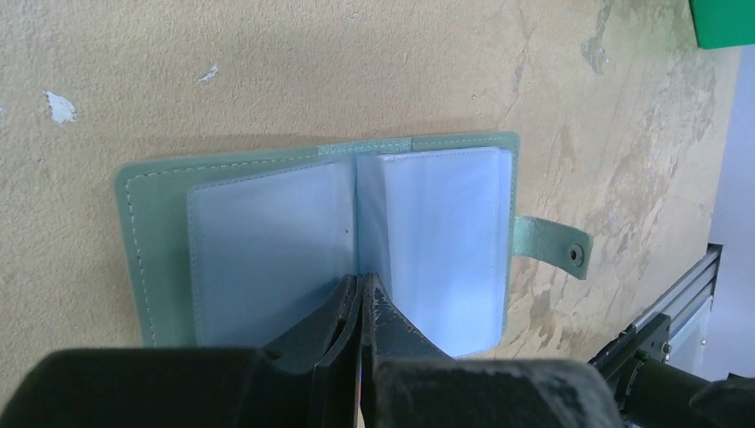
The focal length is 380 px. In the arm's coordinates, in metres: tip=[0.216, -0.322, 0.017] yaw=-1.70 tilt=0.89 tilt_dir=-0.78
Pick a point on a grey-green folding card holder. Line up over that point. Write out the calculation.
Grey-green folding card holder: at (156, 183)
Spot straight below the gripper: (351, 277)
Offset right in the picture ≈ -0.067 m
Offset up in the picture ≈ 0.040 m
Picture right, in the arm's axes = (cos(yaw), sin(yaw)) = (cos(-1.70), sin(-1.70)) = (-0.129, -0.992)
Picture up, in the arm's axes = (-sin(yaw), cos(yaw)) = (0.992, -0.129)
Move = offset right * picture right + offset up * picture up = -0.067 * (-0.129, -0.992) + 0.040 * (0.992, -0.129) = (0.048, 0.061) m
New position = tip + move = (0.216, -0.322) + (0.048, 0.061) = (0.264, -0.261) m
Distance to move = sqrt(0.048^2 + 0.061^2) = 0.078 m
Lined up before the move (within 0.02 m)? 0.078 >= 0.02, so no
